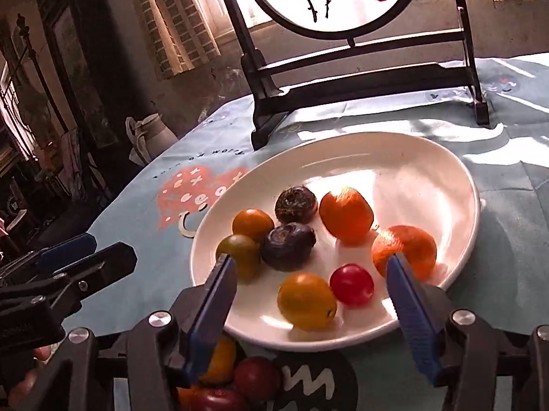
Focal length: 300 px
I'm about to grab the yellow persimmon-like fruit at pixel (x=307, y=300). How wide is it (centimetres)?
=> 3.9
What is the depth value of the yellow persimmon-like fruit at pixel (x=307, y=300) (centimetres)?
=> 17.9
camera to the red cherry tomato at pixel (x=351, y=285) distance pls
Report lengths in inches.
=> 7.4
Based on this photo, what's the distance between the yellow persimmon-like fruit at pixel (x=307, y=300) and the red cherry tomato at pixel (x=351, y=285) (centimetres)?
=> 3.1
